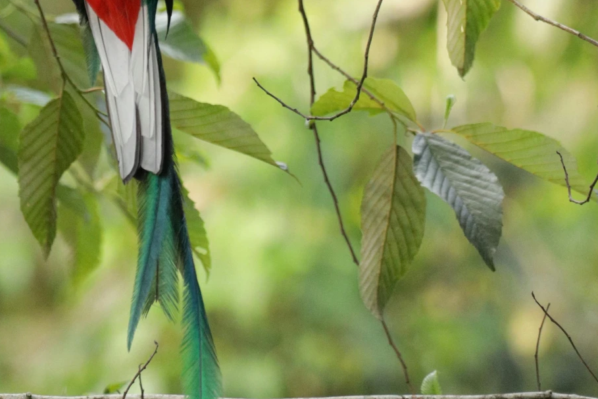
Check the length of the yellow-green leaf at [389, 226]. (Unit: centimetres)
Approx. 13.6 centimetres.
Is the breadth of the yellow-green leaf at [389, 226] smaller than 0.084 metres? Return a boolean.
True
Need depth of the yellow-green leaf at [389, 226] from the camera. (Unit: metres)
Approx. 1.561 metres.
